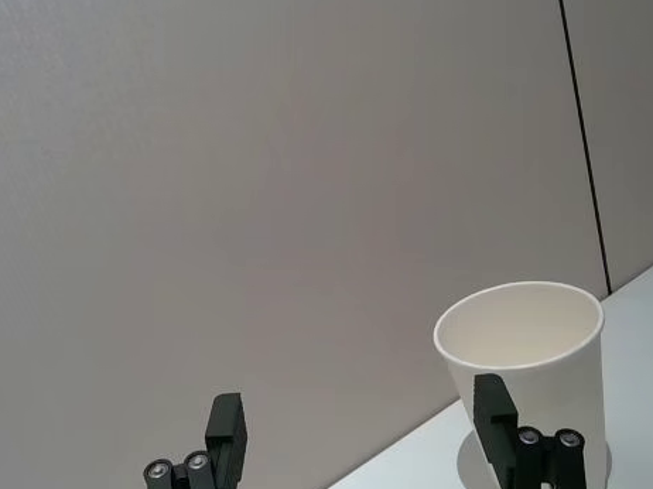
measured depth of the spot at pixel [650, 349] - 42 centimetres
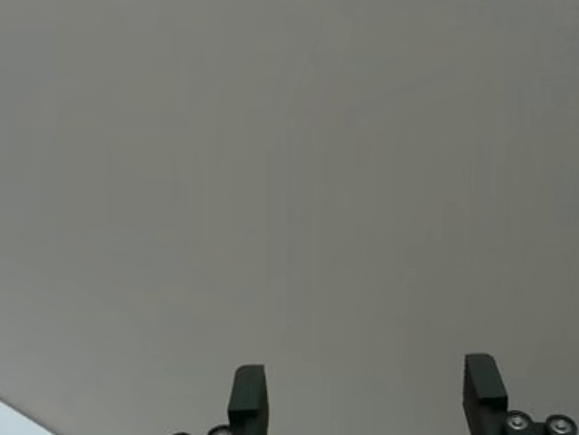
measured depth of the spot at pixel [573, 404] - 23 centimetres
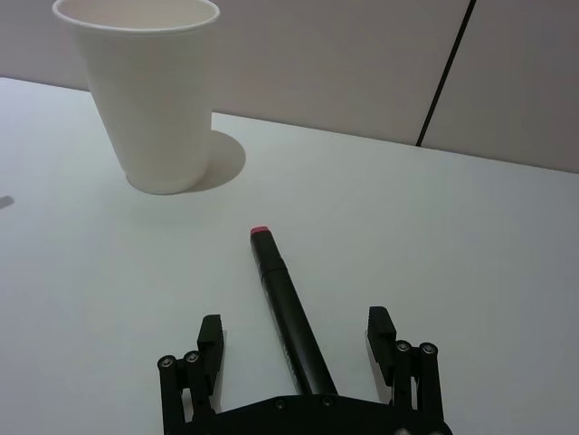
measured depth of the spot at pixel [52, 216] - 24 centimetres
